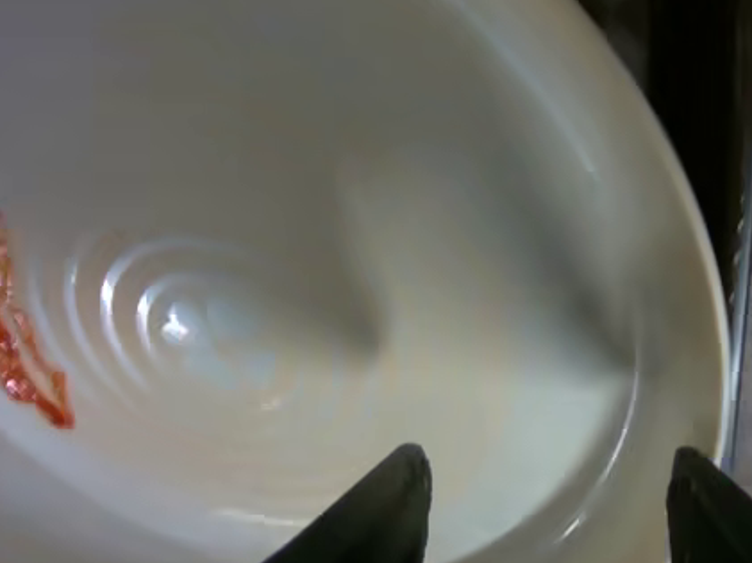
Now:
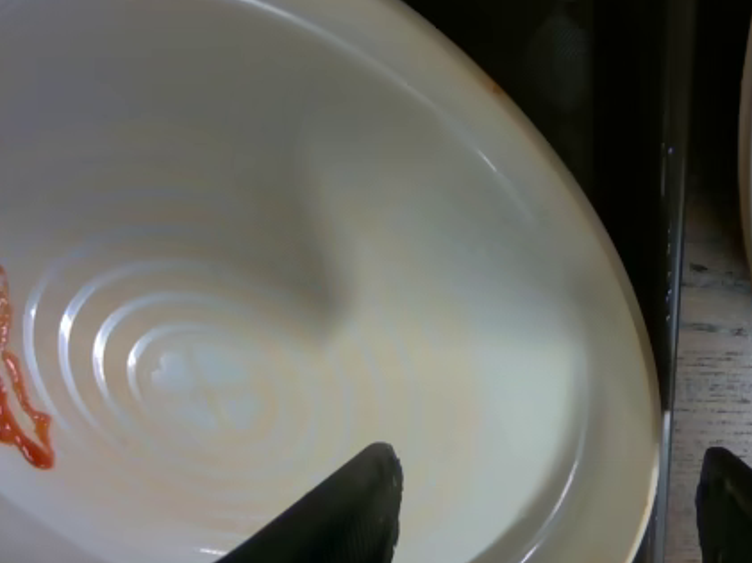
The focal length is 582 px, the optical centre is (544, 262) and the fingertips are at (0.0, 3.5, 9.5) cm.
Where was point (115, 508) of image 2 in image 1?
[139, 465]
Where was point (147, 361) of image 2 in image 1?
[157, 315]
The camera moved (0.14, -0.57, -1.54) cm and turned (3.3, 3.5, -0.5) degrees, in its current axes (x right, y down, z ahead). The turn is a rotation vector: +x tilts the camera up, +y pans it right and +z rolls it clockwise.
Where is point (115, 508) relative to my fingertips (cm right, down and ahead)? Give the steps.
In image 1: (139, 465)
Lens distortion: small
Without the rotation = (139, 465) rotated by (-3.3, -3.5, 0.5) degrees = (72, 510)
Parallax in x = 72 - 115 = -43 px
Pixels from centre = 72 - 544 = -472 px
Depth = (focal length * move right - pixels from centre * move ahead) / parallax = (582 * 0.14 - (-472) * (-1.54)) / (-43) = (81.48 - 726.88) / (-43) = -645.4 / (-43) = 15.0 cm
Right of the camera ~ -11.2 cm
Down from the camera ~ 6.4 cm
From the fingertips = (right, down, depth) - fingertips = (-11.2, 6.4, 15.0) - (0.0, 3.5, 9.5) = (-11.2, 2.9, 5.5) cm
Between the fingers? no
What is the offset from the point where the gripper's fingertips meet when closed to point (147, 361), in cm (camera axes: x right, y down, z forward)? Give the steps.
In image 1: (157, 315)
Lens distortion: small
Without the rotation = (157, 315) rotated by (-3.3, -3.5, 0.5) degrees = (100, 348)
Parallax in x = 100 - 147 = -47 px
Pixels from centre = 100 - 544 = -444 px
Depth = (focal length * move right - pixels from centre * move ahead) / parallax = (582 * 0.14 - (-444) * (-1.54)) / (-47) = (81.48 - 683.76) / (-47) = -602.28 / (-47) = 12.8 cm
Right of the camera ~ -8.9 cm
Down from the camera ~ 2.2 cm
From the fingertips = (right, down, depth) - fingertips = (-8.9, 2.2, 12.8) - (0.0, 3.5, 9.5) = (-8.9, -1.3, 3.3) cm
Between the fingers? no
